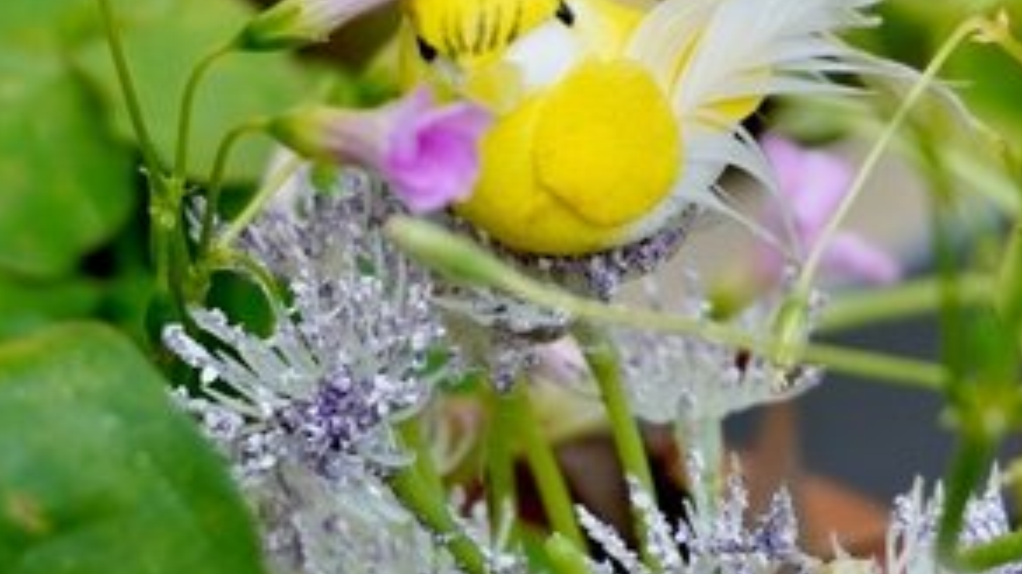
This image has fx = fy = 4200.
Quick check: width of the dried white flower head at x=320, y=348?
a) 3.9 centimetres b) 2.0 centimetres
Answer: a
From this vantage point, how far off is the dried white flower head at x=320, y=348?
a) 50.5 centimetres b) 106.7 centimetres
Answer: a
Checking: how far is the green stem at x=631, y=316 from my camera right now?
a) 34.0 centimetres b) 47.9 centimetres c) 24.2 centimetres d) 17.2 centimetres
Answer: b
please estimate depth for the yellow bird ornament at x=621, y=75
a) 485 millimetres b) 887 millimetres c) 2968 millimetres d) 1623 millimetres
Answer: a
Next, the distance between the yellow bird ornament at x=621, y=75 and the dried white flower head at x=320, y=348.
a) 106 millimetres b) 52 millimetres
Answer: b
